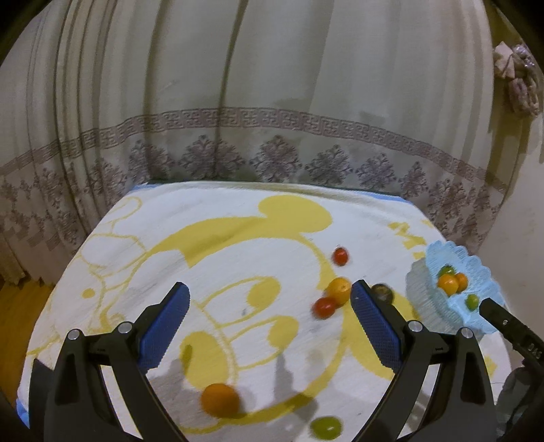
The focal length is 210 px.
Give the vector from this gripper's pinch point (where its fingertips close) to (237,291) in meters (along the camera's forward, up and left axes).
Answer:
(0.138, -0.056, 0.043)

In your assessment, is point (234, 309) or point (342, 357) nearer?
point (342, 357)

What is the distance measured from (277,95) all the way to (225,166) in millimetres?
226

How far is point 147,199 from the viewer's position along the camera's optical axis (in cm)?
40.8

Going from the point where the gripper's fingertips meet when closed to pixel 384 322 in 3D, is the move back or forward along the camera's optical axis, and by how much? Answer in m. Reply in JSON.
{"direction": "back", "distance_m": 0.059}

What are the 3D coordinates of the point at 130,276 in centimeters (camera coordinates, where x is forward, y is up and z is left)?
(25.2, -7.7, 20.5)

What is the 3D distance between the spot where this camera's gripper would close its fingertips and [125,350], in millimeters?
95

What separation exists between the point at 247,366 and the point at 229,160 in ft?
1.52

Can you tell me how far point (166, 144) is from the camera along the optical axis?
0.47 m

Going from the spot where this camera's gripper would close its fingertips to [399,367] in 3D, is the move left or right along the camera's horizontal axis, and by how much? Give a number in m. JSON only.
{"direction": "right", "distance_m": 0.048}

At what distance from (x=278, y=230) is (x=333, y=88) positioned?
1.201 feet

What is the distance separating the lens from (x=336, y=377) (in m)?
0.18

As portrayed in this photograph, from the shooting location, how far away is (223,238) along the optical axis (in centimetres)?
34.1

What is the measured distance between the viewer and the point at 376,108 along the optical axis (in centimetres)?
44.1

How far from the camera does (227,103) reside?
0.41 meters

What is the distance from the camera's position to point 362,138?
19.54 inches

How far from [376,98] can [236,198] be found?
1.461 ft

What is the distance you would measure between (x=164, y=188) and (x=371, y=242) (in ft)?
1.53

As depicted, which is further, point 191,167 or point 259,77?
point 191,167

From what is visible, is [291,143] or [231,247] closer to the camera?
[231,247]

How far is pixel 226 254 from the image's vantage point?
1.044 ft

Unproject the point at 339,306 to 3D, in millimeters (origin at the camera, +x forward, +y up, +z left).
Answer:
(261, -114, -97)

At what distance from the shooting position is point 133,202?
397 millimetres

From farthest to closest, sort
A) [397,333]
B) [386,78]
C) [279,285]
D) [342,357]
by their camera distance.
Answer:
[386,78] > [279,285] > [342,357] > [397,333]

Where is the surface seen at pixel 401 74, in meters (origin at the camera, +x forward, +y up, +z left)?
(0.372, 0.404, -0.356)

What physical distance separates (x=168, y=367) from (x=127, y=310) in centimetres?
9.6

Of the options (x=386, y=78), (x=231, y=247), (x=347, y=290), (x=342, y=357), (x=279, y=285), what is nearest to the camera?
(x=342, y=357)
